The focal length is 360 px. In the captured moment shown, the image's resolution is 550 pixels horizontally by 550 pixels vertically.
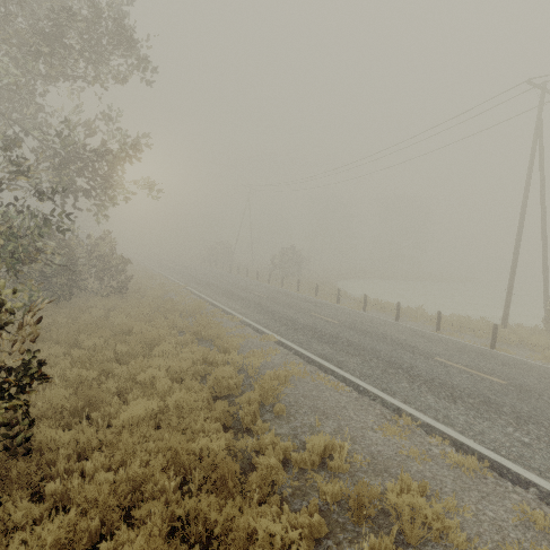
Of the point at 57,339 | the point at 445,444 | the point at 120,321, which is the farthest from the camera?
the point at 120,321

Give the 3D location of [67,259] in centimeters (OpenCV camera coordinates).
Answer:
(-908, -65, 1597)

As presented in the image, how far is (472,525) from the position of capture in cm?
474

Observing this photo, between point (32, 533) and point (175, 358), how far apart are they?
588 cm

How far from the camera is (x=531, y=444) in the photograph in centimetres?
654

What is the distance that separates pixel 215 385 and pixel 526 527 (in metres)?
6.06

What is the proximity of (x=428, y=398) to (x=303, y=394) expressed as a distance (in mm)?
2951

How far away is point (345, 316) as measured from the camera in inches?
697

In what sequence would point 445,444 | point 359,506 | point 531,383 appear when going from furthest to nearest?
point 531,383
point 445,444
point 359,506

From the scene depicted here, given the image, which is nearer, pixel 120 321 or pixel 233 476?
pixel 233 476

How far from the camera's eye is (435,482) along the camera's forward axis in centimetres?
561

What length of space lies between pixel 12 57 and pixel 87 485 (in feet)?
40.3

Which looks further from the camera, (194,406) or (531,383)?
(531,383)

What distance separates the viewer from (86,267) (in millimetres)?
18815

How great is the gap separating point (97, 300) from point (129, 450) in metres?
13.4

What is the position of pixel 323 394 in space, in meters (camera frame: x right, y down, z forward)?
(1.20, 2.95, 8.77)

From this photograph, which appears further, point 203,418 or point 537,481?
point 203,418

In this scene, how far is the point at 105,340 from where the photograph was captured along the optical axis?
38.1 feet

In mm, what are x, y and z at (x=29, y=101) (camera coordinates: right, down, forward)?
(-8685, -6137, 13085)

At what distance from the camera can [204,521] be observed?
14.9 feet

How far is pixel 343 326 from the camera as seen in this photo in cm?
1530
